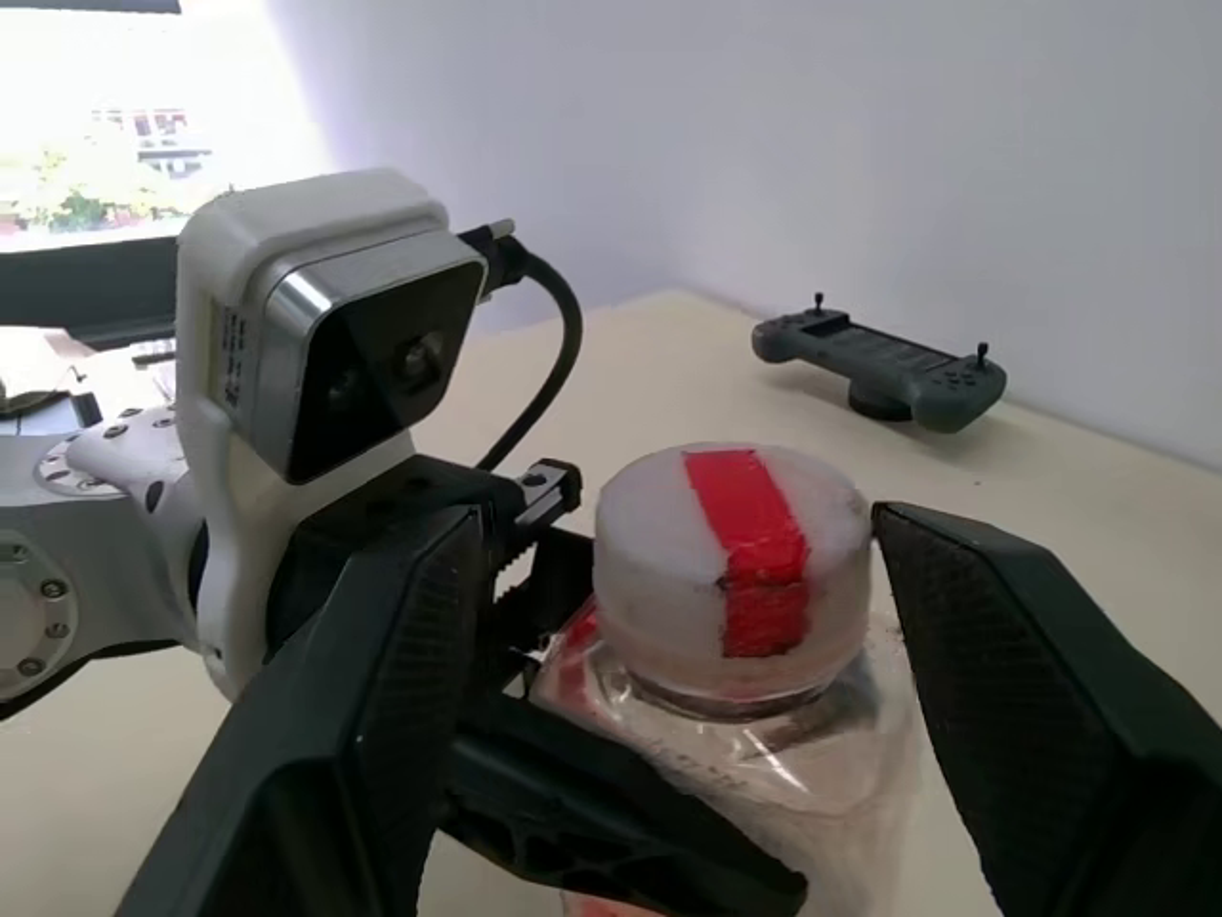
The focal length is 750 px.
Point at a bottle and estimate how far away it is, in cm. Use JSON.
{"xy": [728, 650], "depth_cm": 9.1}
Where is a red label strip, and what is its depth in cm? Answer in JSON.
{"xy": [753, 524], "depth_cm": 9.4}
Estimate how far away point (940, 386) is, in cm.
53.6
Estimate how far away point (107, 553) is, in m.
0.174
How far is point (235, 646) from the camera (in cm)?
14.3
